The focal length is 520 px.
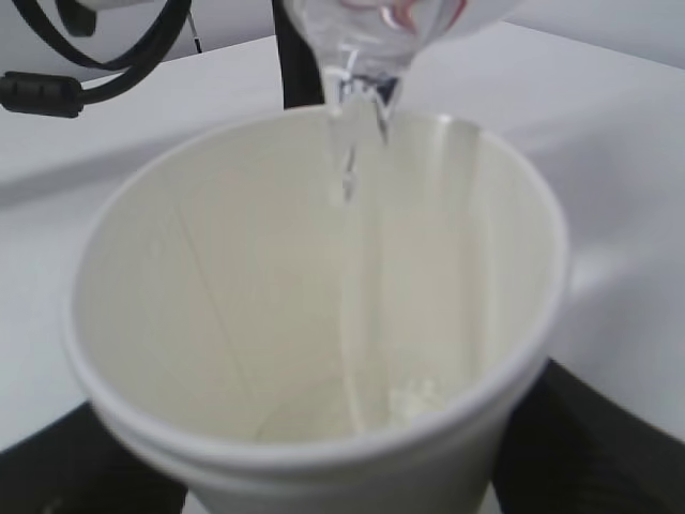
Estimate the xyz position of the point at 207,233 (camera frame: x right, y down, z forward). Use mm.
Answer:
(-29, -1, 110)

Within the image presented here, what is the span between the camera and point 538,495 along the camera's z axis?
0.259ft

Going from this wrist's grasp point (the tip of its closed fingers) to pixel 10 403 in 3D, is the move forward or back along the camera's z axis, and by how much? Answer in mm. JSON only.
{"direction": "forward", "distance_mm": 106}

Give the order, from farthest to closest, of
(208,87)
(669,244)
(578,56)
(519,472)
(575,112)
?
(208,87)
(578,56)
(575,112)
(669,244)
(519,472)

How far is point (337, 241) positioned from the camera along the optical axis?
0.420 ft

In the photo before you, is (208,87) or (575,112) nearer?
(575,112)

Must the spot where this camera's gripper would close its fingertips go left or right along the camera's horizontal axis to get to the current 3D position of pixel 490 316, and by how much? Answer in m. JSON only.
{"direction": "right", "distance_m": 0.030}

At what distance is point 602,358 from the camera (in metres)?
0.20

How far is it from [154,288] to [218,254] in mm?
20

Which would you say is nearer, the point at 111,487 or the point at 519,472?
the point at 111,487

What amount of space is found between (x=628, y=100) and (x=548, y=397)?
14.68 inches

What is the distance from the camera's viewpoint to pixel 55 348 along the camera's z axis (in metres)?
0.25

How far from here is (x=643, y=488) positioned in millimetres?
60

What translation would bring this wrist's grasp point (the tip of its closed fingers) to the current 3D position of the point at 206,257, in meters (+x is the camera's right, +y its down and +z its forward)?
(-0.028, -0.021, -0.011)

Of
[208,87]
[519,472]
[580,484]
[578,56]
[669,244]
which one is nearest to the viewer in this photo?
[580,484]

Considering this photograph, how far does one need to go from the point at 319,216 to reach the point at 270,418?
0.06 m

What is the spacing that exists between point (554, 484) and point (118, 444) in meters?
0.06

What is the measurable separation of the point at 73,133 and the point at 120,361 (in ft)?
1.72

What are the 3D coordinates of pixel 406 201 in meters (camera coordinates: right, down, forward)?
(0.014, -0.008, 0.118)

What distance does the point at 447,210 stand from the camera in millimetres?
111

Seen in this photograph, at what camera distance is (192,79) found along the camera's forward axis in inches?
25.06

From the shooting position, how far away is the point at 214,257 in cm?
11.2

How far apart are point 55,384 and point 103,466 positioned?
0.633 ft

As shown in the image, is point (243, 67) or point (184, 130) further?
point (243, 67)

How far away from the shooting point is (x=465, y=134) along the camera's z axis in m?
0.10

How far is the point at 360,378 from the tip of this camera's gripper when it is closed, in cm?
3.2

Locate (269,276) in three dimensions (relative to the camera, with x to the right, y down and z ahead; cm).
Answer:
(-1.8, 0.9, 12.5)
